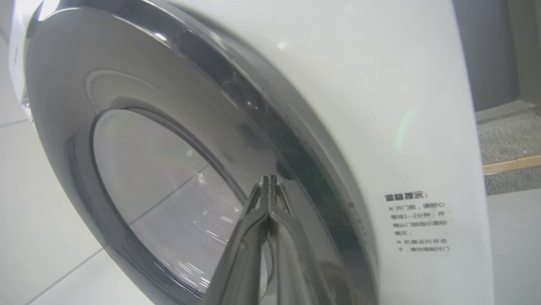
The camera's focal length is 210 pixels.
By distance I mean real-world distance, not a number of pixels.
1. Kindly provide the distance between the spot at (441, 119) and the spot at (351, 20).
0.069 m.
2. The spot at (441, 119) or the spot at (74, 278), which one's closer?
The spot at (441, 119).
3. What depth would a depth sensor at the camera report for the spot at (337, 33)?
0.104 m.
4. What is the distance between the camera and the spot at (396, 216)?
0.135 m.
